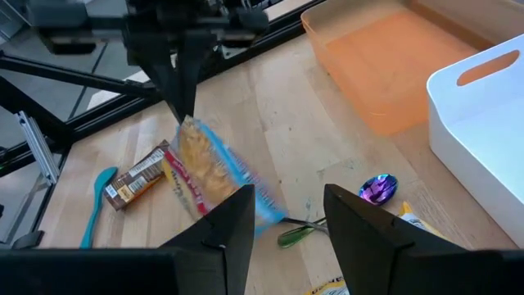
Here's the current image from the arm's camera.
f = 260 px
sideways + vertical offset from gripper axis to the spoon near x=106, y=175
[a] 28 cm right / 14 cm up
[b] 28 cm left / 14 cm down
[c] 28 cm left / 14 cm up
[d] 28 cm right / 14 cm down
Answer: [b] 28 cm left / 14 cm down
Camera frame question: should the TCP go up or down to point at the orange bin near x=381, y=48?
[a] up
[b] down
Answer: [a] up
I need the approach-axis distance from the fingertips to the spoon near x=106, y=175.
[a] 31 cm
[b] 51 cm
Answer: [a] 31 cm
